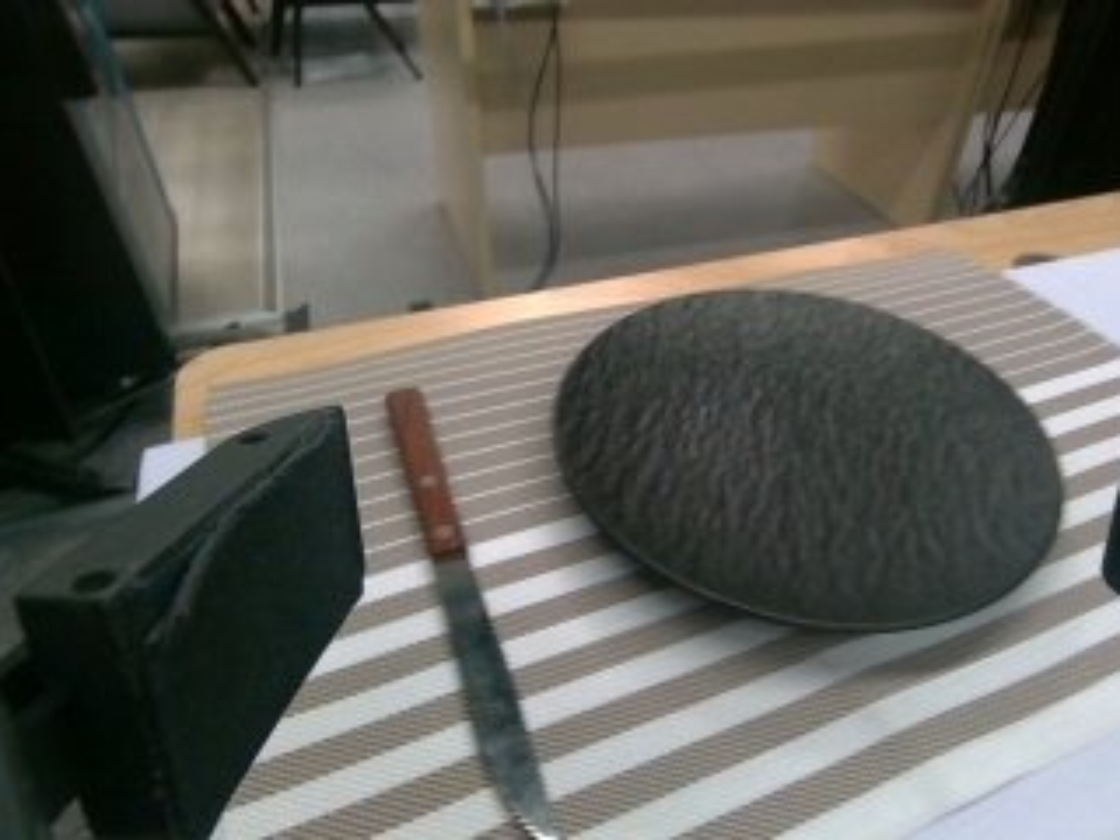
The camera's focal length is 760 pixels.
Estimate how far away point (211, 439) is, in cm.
32.4
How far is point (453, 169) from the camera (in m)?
1.636
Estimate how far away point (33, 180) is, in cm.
104.8
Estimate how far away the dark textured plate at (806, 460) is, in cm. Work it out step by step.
True size ≈ 20.0 cm
Edges: (558, 396), (1054, 520)
Apparent size = √((1054 - 558)² + (520 - 396)²) = 511 px
Depth = focal length · true size / apparent size = 760 · 20.0 / 511 = 29.7 cm
